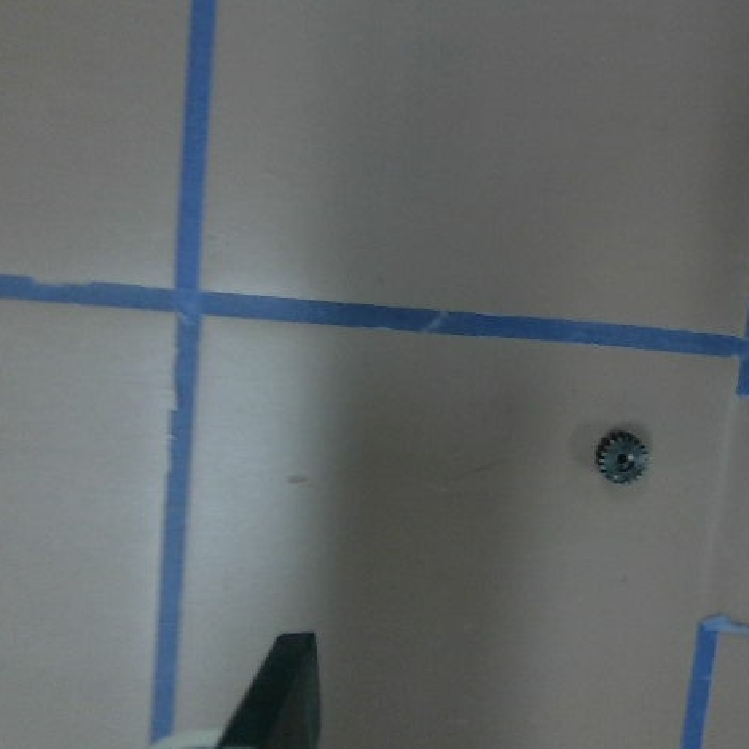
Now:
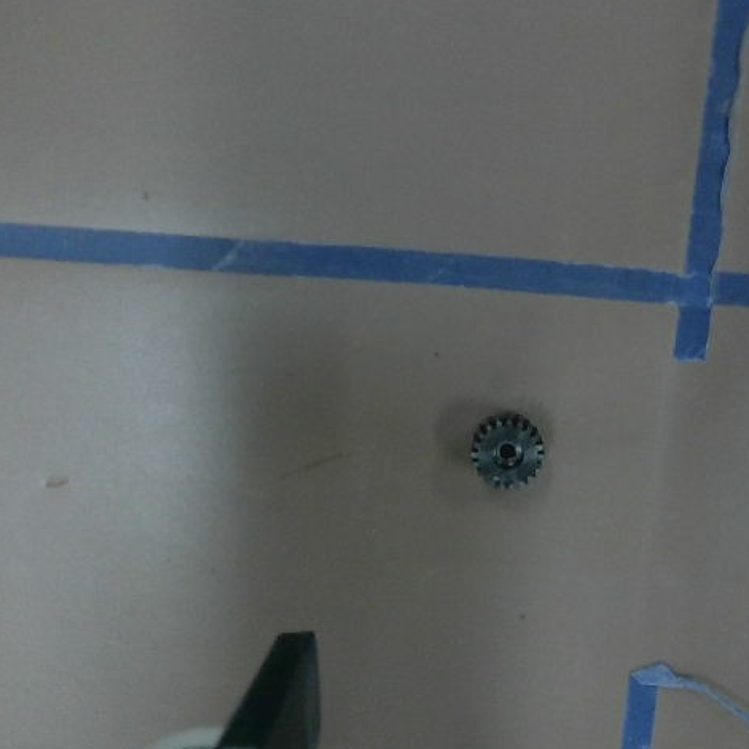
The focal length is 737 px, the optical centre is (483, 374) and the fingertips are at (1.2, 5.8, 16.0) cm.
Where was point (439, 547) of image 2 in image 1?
[569, 528]
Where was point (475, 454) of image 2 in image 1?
[602, 460]
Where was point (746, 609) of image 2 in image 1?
out of view
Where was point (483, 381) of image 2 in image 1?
[605, 409]
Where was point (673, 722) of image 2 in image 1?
[729, 659]
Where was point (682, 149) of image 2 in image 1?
[744, 253]
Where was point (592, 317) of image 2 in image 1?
[681, 366]
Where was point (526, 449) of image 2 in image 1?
[637, 457]
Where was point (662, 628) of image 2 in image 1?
[722, 588]
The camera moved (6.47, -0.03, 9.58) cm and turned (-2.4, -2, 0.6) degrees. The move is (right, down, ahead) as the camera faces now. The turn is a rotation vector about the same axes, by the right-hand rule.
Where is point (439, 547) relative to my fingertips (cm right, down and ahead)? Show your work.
Same point in image 1: (569, 528)
Lens distortion: small
With the camera's turn undone = (569, 528) rotated by (2.4, 2, -0.6) degrees = (596, 496)
Parallax in x = 596 - 439 = 157 px
Pixels from centre = 596 - 483 = 113 px
Depth = (focal length * move right - pixels from centre * move ahead) / parallax = (737 * 6.47 - 113 * 9.58) / 157 = (4768.39 - 1082.54) / 157 = 3685.85 / 157 = 23.5 cm
Right of the camera = (x - centre x) * depth / focal length = (439 - 483) * 23.5 / 737 = -1.4 cm
Down from the camera = (y - centre y) * depth / focal length = (547 - 374) * 23.5 / 737 = 5.5 cm
Offset = (right, down, depth) - fingertips = (-1.4, 5.5, 23.5) - (1.2, 5.8, 16.0) = (-2.6, -0.3, 7.5) cm
Between the fingers? no
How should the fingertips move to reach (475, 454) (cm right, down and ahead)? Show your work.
Same point in image 1: (602, 460)
Lens distortion: small
With the camera's turn undone = (602, 460) rotated by (2.4, 2, -0.6) degrees = (629, 428)
Parallax in x = 629 - 475 = 154 px
Pixels from centre = 629 - 483 = 146 px
Depth = (focal length * move right - pixels from centre * move ahead) / parallax = (737 * 6.47 - 146 * 9.58) / 154 = (4768.39 - 1398.68) / 154 = 3369.71 / 154 = 21.9 cm
Right of the camera = (x - centre x) * depth / focal length = (475 - 483) * 21.9 / 737 = -0.2 cm
Down from the camera = (y - centre y) * depth / focal length = (454 - 374) * 21.9 / 737 = 2.4 cm
Offset = (right, down, depth) - fingertips = (-0.2, 2.4, 21.9) - (1.2, 5.8, 16.0) = (-1.4, -3.4, 5.9) cm
Between the fingers? no
